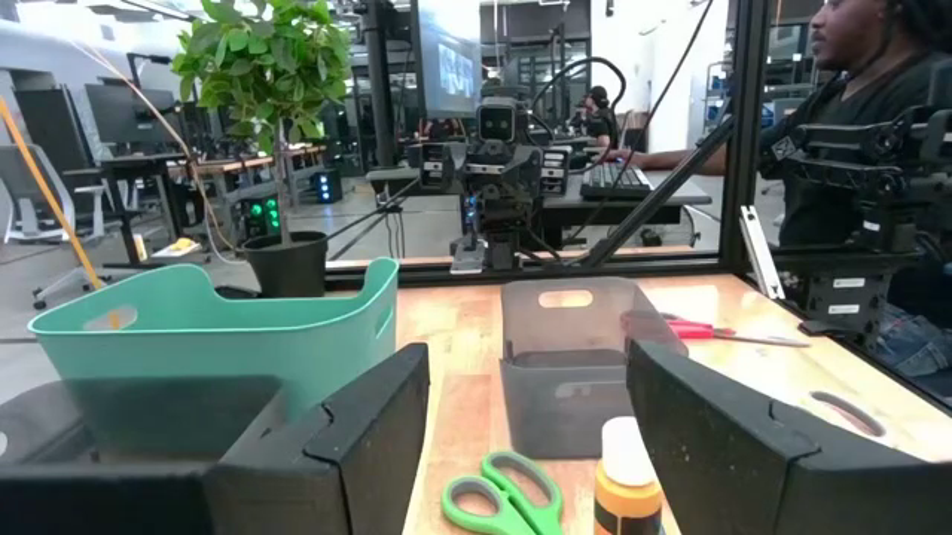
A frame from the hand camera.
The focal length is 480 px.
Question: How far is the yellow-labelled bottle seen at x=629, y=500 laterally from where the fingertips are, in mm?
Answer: right: 61

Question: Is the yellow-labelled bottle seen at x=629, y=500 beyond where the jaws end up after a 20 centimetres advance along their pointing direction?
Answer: nope

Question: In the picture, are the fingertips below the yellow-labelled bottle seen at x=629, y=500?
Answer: nope

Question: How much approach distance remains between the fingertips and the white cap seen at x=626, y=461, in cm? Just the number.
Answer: 9.3

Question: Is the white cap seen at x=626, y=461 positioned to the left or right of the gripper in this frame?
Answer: right

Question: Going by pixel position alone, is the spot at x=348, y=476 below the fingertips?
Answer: yep

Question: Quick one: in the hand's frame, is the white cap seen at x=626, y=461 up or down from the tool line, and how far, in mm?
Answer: down: 112

